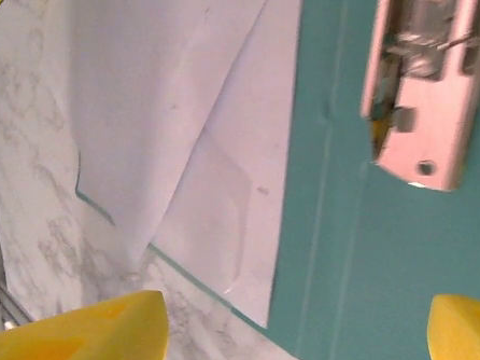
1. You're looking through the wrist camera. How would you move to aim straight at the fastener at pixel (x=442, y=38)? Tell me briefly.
Just 1.7 in right and 1.9 in up.
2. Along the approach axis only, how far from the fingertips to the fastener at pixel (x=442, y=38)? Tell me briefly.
It's 2.5 in.
